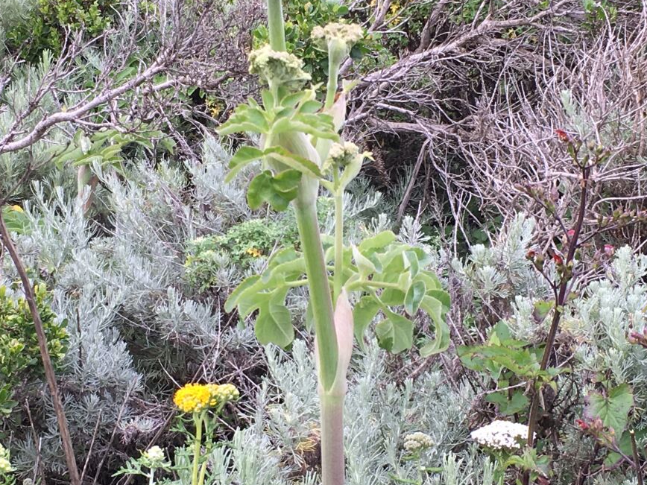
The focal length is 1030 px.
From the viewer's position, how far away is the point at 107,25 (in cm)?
411

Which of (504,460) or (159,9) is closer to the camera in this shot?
(504,460)

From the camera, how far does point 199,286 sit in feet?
9.53

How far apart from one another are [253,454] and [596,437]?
579 millimetres

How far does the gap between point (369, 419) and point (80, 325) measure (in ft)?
3.13

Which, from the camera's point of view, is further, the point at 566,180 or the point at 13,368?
the point at 566,180

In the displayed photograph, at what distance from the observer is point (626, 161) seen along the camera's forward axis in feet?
10.7

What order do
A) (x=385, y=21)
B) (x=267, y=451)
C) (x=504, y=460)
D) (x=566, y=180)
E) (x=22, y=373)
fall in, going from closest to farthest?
(x=504, y=460), (x=267, y=451), (x=22, y=373), (x=566, y=180), (x=385, y=21)

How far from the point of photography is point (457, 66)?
406cm

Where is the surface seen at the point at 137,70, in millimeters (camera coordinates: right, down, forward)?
(-720, -666, 4018)

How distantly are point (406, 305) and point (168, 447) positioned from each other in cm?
163

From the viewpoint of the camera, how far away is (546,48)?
13.7 ft

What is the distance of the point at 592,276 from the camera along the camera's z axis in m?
2.60

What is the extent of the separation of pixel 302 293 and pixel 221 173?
657 mm

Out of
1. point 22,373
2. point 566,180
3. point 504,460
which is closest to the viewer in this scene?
point 504,460

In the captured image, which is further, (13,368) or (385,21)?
(385,21)

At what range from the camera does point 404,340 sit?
4.08ft

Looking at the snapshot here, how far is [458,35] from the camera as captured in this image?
13.4ft

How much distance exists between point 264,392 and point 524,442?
831 millimetres

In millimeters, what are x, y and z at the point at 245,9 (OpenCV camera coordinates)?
(-303, -905, 4040)

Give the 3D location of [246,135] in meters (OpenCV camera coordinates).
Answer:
(-0.28, -0.39, 3.81)

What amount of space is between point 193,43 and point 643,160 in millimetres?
1532

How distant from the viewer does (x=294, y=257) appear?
1.28m
